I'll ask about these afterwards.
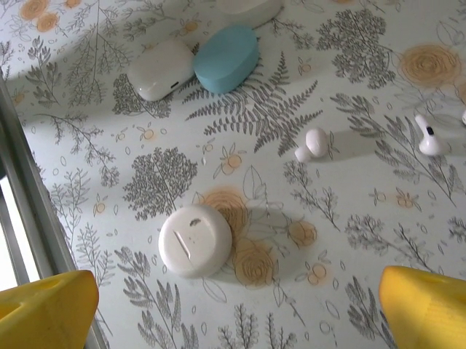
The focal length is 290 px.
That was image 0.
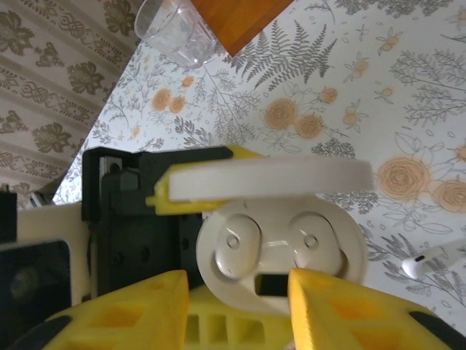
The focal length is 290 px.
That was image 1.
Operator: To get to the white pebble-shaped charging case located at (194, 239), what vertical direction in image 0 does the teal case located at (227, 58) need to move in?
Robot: down
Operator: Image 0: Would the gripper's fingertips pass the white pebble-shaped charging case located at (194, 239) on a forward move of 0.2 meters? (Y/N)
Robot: Y
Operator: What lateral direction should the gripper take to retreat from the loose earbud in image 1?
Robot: left
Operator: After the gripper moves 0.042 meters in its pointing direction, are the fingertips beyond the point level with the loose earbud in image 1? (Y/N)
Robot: N
